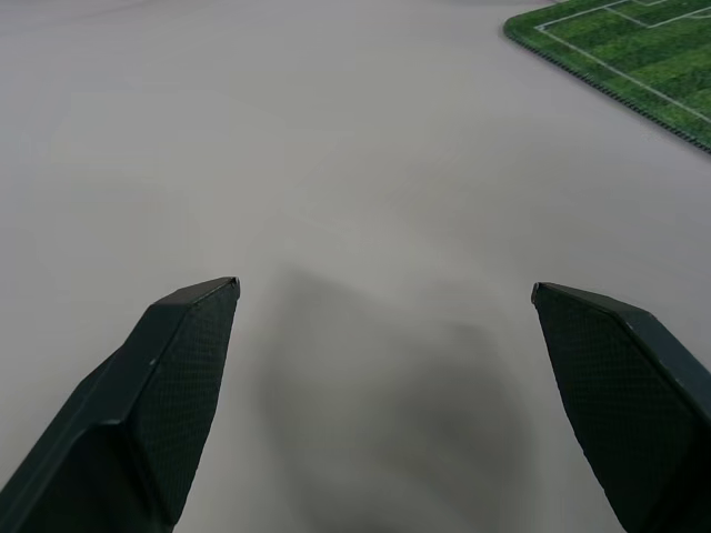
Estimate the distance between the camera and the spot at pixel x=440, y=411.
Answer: About 105 millimetres.
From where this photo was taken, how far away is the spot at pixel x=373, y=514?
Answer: About 93 millimetres.
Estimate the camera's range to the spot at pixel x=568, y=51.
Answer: About 210 millimetres.
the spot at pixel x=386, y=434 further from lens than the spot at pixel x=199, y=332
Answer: Yep.
